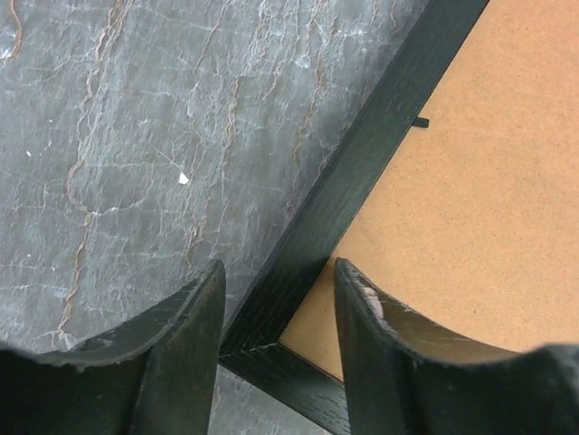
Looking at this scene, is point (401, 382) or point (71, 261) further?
point (71, 261)

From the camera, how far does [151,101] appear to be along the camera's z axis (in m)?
0.17

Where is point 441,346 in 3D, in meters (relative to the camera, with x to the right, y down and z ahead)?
(0.027, 0.023, 0.070)

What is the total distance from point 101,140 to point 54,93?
2.8 centimetres

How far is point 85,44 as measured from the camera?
0.17 m

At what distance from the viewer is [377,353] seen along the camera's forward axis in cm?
8.0

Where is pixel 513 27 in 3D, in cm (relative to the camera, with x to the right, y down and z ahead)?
(9.1, -7.7, 15.9)

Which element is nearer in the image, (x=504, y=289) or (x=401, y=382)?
(x=401, y=382)

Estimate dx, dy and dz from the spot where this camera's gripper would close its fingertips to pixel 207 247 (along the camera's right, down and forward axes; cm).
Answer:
(-3.1, -0.6, 1.8)

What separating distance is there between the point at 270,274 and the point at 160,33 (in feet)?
0.38

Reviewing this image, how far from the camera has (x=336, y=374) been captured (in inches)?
5.94

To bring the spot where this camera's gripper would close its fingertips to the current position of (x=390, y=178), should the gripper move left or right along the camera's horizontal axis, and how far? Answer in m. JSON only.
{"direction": "right", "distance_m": 0.044}

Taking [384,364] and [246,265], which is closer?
[384,364]

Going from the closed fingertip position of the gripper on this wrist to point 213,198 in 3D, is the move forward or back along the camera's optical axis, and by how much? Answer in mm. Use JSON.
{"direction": "forward", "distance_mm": 19}

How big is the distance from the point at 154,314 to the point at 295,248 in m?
0.07

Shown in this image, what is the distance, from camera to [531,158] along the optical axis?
15.9 cm

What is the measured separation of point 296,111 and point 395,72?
0.04 m

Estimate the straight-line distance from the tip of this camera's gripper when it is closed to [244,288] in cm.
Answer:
2.7

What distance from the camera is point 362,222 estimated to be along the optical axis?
153 mm

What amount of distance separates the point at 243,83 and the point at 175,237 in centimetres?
7.3

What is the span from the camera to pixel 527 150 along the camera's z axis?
15.9cm

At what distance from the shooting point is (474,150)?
15.7cm

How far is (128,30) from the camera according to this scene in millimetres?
167

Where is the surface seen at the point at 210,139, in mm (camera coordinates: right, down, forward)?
(-34, -34, 168)

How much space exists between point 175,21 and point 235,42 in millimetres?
27
